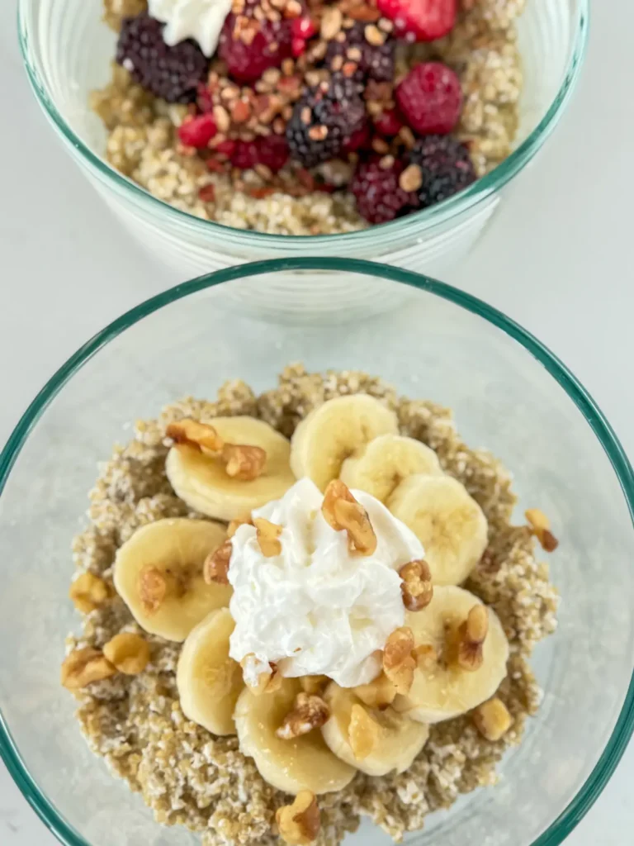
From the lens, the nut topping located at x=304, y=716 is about 308mm away.
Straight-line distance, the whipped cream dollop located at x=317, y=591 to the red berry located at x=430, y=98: 142mm.
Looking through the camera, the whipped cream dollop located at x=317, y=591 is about 296mm away.
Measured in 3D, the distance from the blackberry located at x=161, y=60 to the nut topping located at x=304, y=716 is 181mm.
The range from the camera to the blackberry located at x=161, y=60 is 369mm.
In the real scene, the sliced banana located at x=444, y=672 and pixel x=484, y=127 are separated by 150mm, point to point.
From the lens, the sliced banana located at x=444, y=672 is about 317mm away.
